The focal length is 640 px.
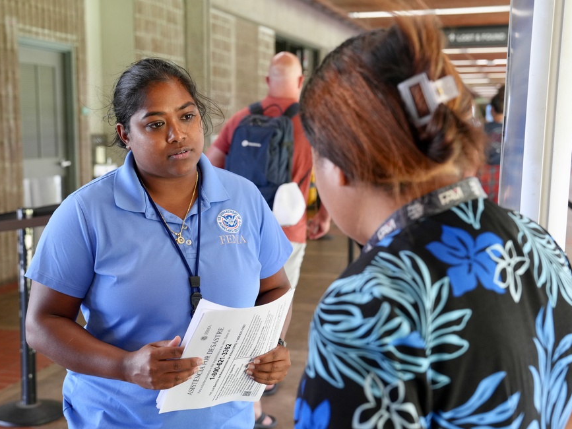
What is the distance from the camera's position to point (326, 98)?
0.91m

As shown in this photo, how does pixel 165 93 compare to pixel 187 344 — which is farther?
pixel 165 93

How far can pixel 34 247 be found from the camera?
14.7 feet

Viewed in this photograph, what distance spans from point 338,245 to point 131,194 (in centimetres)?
723

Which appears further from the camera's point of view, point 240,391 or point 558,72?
point 558,72

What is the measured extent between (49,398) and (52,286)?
2527 mm

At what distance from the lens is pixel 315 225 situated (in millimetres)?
4030

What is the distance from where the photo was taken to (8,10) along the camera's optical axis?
19.7ft

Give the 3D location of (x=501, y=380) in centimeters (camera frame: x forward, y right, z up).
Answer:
(86, 29, -22)

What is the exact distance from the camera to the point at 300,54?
12797 millimetres

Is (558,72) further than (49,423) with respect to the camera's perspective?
No

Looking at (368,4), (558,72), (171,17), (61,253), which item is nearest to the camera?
(368,4)

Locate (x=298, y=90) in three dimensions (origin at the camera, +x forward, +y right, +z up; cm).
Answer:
(400, 8, 78)

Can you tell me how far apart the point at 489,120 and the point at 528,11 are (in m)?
3.98

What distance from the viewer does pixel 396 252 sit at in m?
0.85

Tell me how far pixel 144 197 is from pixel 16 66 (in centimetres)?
522

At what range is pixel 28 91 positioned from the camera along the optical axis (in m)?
6.51

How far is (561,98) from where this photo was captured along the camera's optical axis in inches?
93.5

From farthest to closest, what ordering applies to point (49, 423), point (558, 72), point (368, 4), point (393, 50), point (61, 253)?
point (49, 423)
point (558, 72)
point (61, 253)
point (368, 4)
point (393, 50)

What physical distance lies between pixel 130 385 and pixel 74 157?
6.01 meters

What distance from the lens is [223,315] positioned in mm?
1374

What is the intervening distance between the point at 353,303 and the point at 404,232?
0.44 ft

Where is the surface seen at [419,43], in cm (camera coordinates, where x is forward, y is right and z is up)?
(89, 19, 24)
